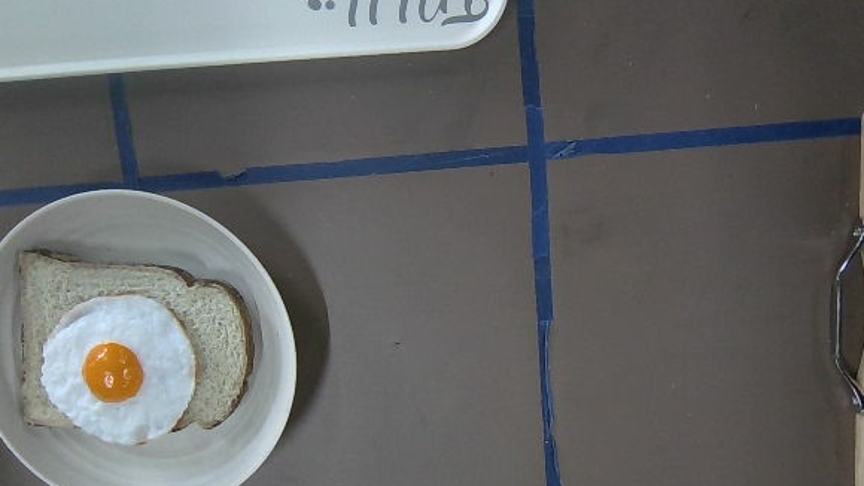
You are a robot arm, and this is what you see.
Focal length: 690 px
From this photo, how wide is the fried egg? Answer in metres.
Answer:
0.090 metres
